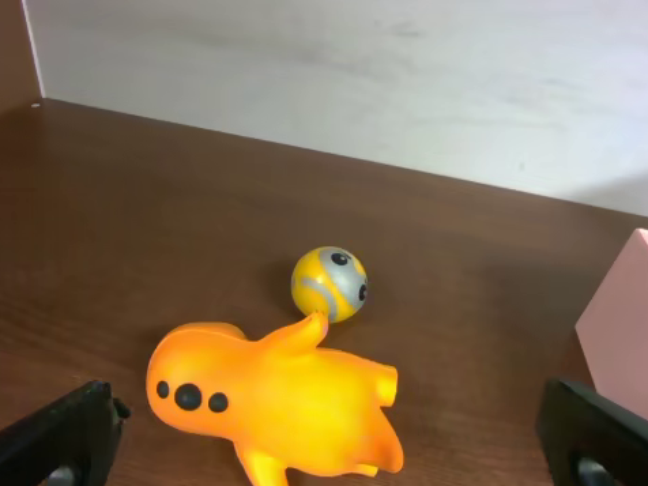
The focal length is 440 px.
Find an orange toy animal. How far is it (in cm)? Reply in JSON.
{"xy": [274, 394], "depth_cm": 21.4}
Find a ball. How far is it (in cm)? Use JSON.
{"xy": [328, 277], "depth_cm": 30.7}
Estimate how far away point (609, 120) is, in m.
0.531
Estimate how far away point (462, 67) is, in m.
0.531
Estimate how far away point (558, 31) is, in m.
0.493
